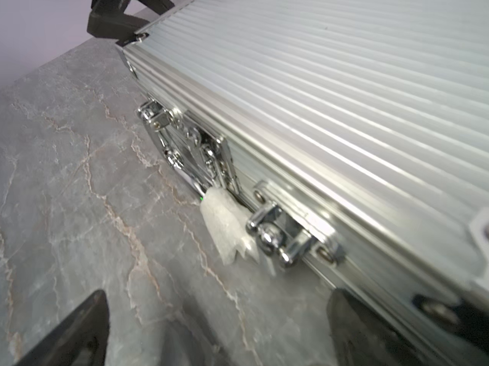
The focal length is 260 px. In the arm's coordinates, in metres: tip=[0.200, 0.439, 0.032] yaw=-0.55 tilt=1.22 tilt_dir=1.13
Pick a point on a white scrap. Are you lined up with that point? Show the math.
White scrap: pixel (225, 227)
Spot straight below the gripper: (230, 321)
Offset right in the image ≈ 0.005 m
Offset up in the image ≈ 0.029 m
Image right, in the arm's axes = (cos(yaw), sin(yaw)) = (cos(-0.55), sin(-0.55)) = (0.853, -0.523)
Image up, in the arm's axes = (-sin(yaw), cos(yaw)) = (0.523, 0.853)
Move = offset right × image right + offset up × image up = 0.005 × (0.853, -0.523) + 0.029 × (0.523, 0.853) = (0.019, 0.022) m
Target = tip + move = (0.200, 0.439) + (0.019, 0.022) = (0.219, 0.461) m
Length of the move = √(0.019² + 0.022²) = 0.029 m
Lined up (within 0.02 m)? 0.029 ≥ 0.02, so no
